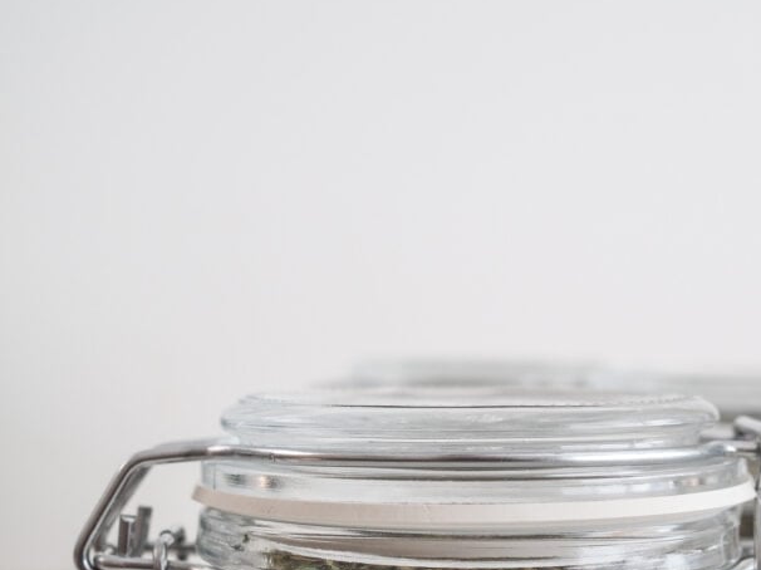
* **camera range to the jar lid located at (474, 458):** 36 cm
* **camera-to-surface at (323, 501) distance:** 37 cm
* **distance the white rubber gasket located at (472, 510) to the jar lid located at (474, 458):** 1 cm
* **line length the surface at (579, 421) to the surface at (323, 501):** 5 cm
* **the white rubber gasket located at (472, 510) distance from lens:** 36 cm
* **the surface at (288, 458) depth (from camera):** 37 cm
* **the surface at (579, 421) depth estimate:** 38 cm
* **the surface at (253, 490) z distance from camera:** 38 cm
